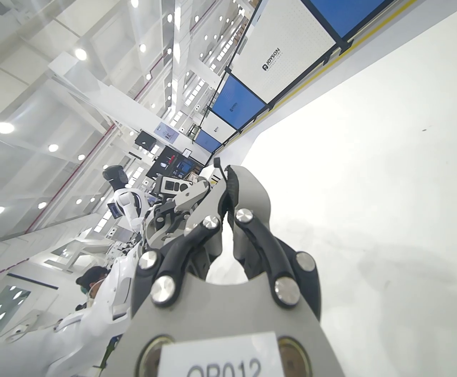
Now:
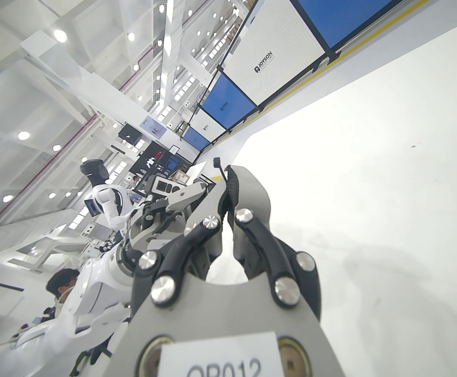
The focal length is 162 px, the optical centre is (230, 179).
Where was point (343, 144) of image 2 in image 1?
[352, 135]
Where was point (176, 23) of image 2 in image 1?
[183, 30]
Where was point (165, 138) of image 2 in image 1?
[178, 142]
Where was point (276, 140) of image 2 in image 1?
[285, 136]
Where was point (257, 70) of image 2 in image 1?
[265, 68]
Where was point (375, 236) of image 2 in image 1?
[385, 224]
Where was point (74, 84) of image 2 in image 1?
[94, 97]
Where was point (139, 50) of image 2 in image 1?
[150, 60]
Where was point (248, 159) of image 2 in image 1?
[257, 158]
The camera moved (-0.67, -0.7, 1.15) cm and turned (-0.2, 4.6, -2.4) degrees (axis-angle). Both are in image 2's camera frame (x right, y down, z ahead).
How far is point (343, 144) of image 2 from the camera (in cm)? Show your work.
In image 1: (352, 135)
Lens distortion: small
With the camera's turn undone = (352, 135) rotated by (0.2, -4.6, 2.4) degrees = (334, 141)
Shift in x = 334 - 343 = -9 px, too small to triangulate
Estimated depth ≈ 28.1 cm
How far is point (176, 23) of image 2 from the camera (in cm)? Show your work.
In image 1: (183, 30)
Lens distortion: small
With the camera's turn undone = (183, 30) rotated by (0.2, -4.6, 2.4) degrees = (175, 23)
Shift in x = 175 - 176 = -1 px, too small to triangulate
Estimated depth ≈ 443.9 cm
